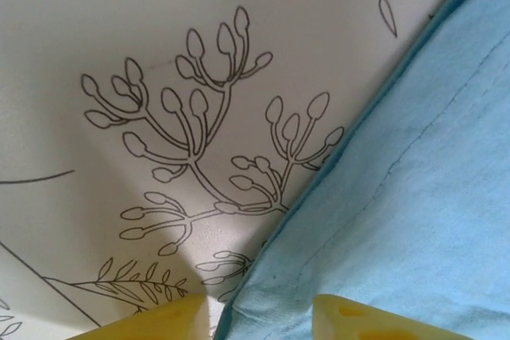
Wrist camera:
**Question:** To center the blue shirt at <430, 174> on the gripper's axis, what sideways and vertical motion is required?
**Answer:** right 44 mm, then up 35 mm

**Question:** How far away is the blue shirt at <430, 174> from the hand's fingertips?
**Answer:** 57 mm

